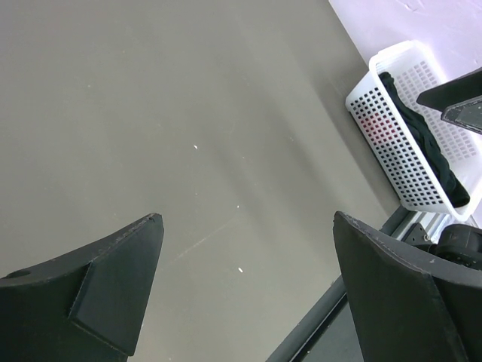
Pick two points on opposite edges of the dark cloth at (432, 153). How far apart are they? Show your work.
Physical span ≈ 32.7 cm
Edges: (385, 72), (463, 205)
Apparent span = √((463 - 385)² + (205 - 72)²) = 154 px
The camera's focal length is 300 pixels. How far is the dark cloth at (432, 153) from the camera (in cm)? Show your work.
Depth = focal length · physical span / apparent span = 300 · 32.7 / 154 = 63.7 cm
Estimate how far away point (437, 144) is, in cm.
66.6
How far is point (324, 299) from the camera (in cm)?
46.9
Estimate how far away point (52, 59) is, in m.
0.367
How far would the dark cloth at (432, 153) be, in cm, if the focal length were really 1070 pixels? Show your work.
Depth = focal length · physical span / apparent span = 1070 · 32.7 / 154 = 227.2 cm
